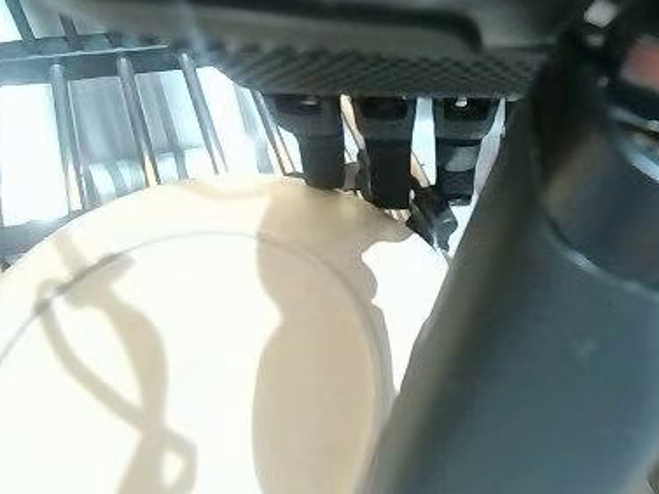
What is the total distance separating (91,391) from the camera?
6.39 inches

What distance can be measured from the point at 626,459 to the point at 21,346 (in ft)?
0.531

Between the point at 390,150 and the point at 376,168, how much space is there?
1.1 centimetres

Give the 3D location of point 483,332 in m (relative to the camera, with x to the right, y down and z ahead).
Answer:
(0.017, 0.010, 0.058)

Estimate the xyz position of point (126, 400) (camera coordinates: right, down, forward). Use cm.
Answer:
(-5.4, 4.3, 16.1)

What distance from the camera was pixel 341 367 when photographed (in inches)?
5.94

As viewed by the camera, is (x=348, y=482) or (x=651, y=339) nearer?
(x=651, y=339)

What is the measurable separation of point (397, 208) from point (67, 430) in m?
0.108

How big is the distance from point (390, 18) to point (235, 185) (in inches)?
5.50

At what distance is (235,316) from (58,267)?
0.190 feet

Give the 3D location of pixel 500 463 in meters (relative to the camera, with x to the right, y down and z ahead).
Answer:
(0.021, 0.027, 0.062)

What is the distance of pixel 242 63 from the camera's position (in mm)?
72

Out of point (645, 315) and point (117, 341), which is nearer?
point (645, 315)

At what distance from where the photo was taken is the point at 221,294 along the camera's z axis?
16.7 cm

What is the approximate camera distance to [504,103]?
110 millimetres

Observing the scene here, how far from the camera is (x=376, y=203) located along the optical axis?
0.546 ft

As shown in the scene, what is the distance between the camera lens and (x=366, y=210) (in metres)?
0.171

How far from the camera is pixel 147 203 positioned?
19.4 centimetres

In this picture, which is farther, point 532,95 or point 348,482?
point 348,482

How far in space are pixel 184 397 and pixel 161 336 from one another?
0.063 feet

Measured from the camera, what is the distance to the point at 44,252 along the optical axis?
7.39 inches
